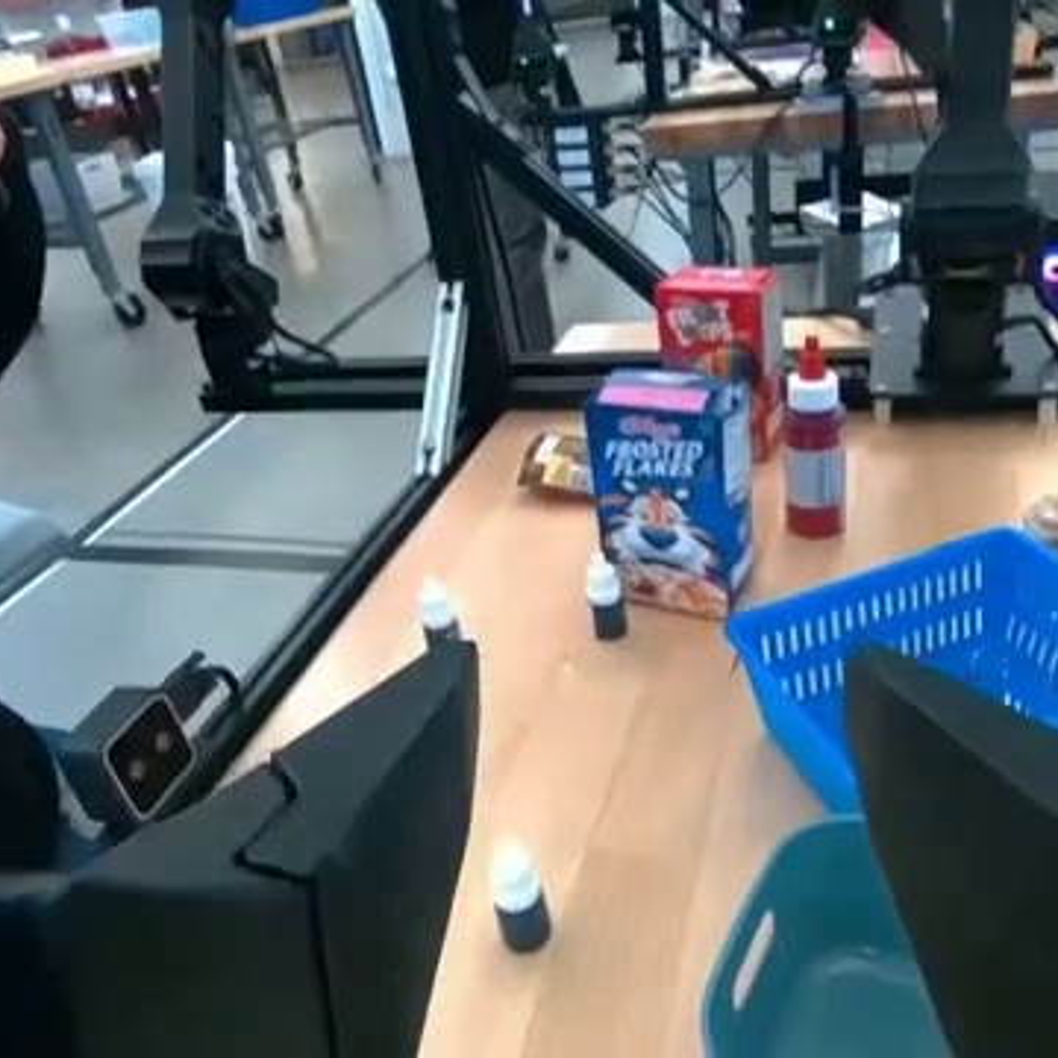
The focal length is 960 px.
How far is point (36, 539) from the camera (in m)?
0.885
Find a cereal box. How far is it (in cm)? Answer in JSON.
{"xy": [668, 415], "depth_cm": 45.8}
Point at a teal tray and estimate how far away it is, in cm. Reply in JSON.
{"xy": [812, 988], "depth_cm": 32.0}
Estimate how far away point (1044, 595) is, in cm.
42.7
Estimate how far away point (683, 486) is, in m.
0.476
